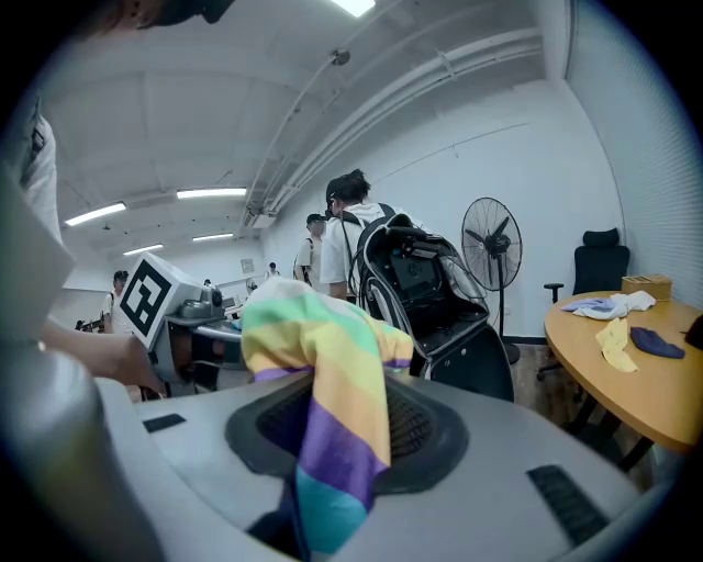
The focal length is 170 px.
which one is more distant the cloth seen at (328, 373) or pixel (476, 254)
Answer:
pixel (476, 254)
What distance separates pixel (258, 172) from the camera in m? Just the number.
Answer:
2.27
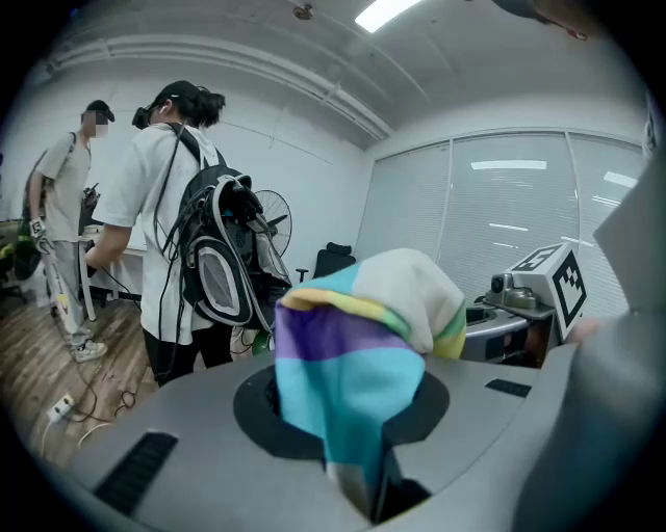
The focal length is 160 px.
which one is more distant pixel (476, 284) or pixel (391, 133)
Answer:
pixel (391, 133)
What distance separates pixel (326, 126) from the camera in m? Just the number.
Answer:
1.76
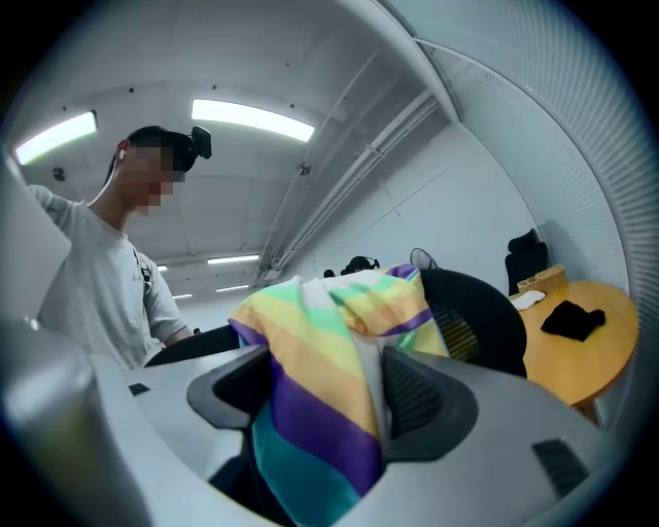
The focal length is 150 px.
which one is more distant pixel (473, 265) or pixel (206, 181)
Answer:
pixel (206, 181)
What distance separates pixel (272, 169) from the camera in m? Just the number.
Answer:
2.34
